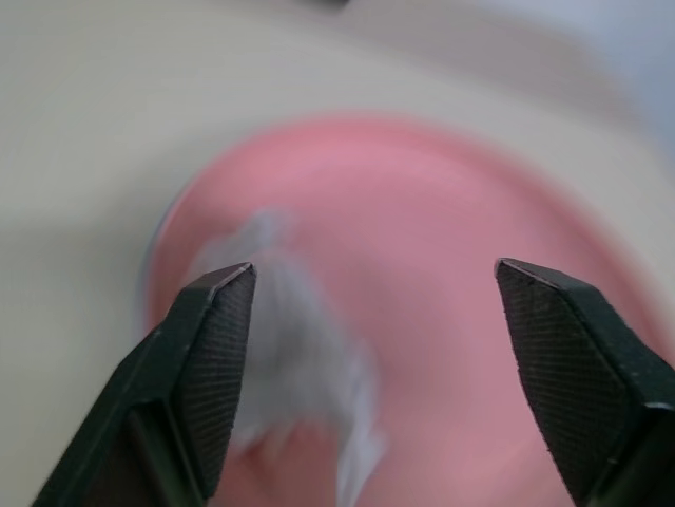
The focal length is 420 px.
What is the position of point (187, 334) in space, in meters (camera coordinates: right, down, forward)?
(-0.023, 0.013, 0.066)

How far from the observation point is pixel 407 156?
0.226m

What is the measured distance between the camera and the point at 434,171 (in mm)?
230

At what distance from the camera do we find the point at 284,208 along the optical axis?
184 millimetres

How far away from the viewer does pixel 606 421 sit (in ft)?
0.201

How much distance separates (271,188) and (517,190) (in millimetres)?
135

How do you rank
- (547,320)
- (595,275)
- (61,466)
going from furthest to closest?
(595,275) → (547,320) → (61,466)

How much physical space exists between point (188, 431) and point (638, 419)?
0.063m

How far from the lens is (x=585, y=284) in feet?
0.253

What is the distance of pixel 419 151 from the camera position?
228mm

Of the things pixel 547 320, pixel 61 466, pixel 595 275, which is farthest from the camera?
pixel 595 275

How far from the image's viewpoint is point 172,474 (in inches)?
2.42

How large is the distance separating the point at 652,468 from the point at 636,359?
15 mm

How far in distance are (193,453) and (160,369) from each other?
0.015 m

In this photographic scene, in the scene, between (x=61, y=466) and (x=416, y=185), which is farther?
(x=416, y=185)

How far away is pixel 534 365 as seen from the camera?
0.083 meters

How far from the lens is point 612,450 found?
0.200 ft

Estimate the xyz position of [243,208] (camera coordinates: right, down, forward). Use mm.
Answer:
(-37, -18, 171)

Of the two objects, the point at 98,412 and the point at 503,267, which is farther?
the point at 503,267

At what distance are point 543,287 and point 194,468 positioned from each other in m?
0.069

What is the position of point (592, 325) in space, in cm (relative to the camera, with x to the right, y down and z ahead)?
(4.2, 1.2, 6.6)
